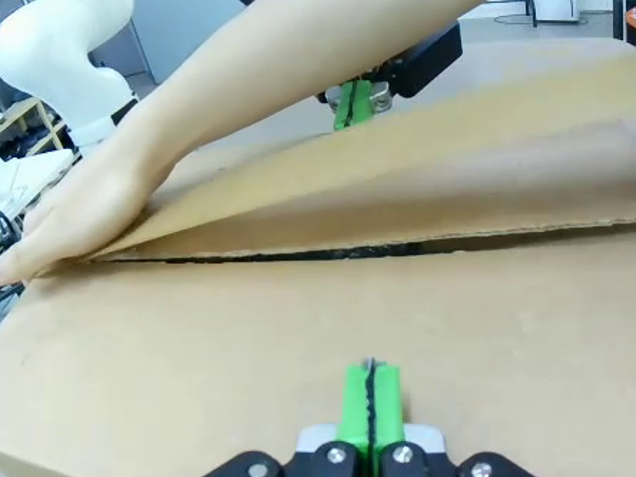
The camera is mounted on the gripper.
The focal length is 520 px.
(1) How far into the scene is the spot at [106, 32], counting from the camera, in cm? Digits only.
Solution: 66.6
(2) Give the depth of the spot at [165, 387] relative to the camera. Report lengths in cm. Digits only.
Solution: 17.8
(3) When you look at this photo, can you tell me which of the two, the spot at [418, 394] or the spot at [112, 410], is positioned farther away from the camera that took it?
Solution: spot at [112, 410]
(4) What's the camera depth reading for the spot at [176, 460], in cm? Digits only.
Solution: 14.9
